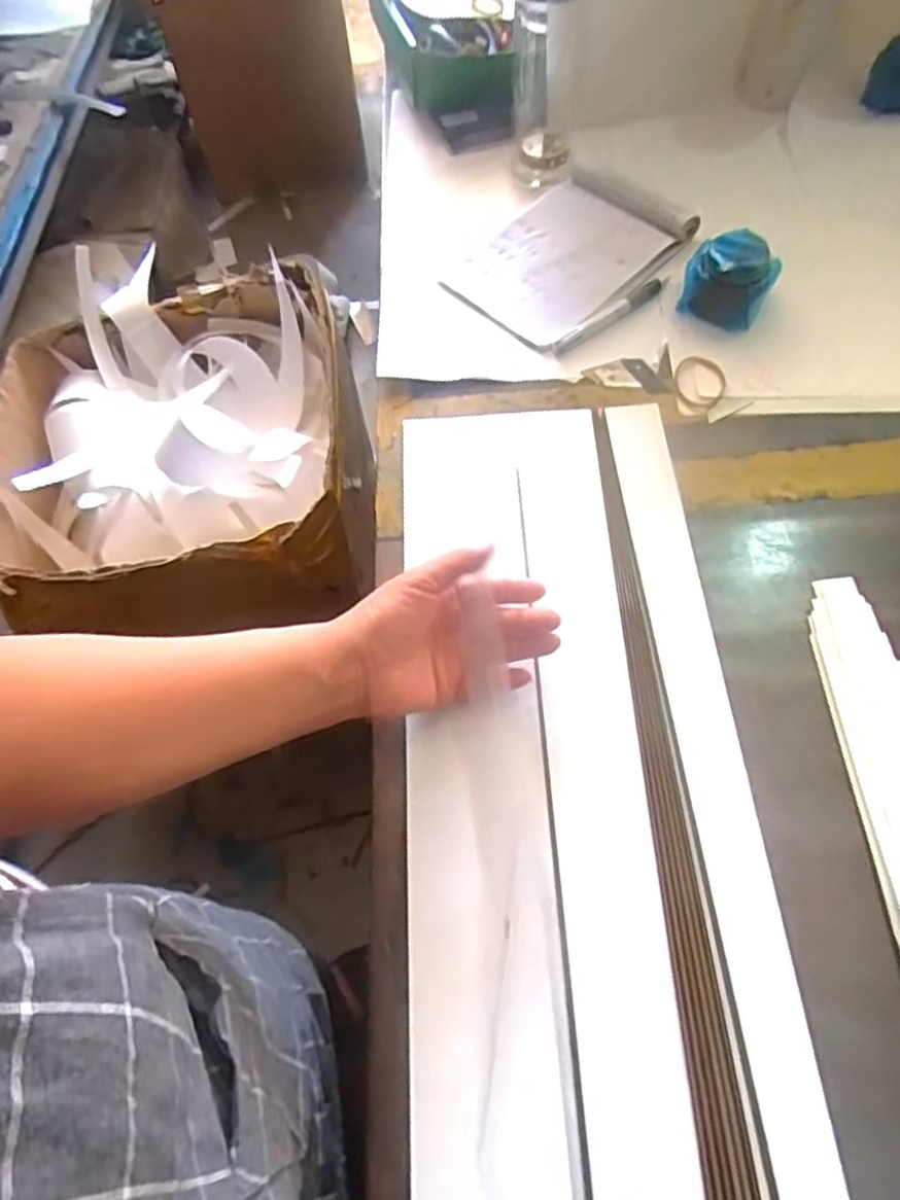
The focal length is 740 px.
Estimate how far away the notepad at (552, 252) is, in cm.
68.8
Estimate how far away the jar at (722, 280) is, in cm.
62.7
